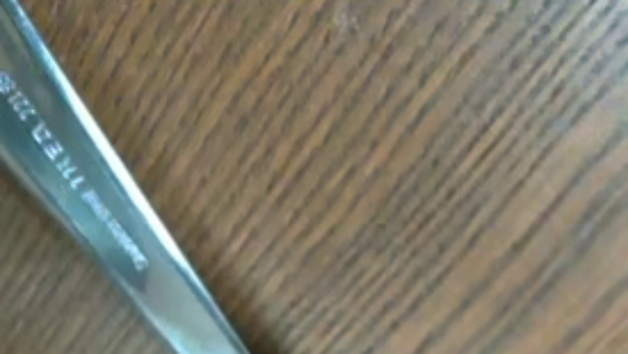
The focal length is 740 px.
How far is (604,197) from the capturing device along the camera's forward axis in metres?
0.11

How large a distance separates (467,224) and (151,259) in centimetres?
4.5

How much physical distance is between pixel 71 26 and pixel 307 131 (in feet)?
0.11

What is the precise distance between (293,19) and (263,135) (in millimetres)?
16

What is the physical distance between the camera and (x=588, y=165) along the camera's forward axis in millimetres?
106

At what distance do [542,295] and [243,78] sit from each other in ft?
0.18

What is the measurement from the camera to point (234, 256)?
105 millimetres

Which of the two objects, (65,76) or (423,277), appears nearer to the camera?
(65,76)

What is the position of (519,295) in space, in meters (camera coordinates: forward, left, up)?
(0.114, -0.030, -0.018)

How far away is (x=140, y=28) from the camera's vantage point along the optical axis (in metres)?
0.09

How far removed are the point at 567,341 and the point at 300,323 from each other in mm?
42

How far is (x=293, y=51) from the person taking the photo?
0.09 metres

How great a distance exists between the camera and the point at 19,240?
3.91 inches

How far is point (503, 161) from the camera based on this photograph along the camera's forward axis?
0.10 metres

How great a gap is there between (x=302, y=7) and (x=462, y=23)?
20 millimetres

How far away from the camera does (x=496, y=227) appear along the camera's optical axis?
0.11 meters

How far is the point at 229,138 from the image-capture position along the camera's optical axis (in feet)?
0.32

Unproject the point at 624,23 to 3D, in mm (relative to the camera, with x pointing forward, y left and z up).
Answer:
(98, -39, 19)

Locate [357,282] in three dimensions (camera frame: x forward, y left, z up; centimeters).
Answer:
(10.9, -0.6, -1.5)
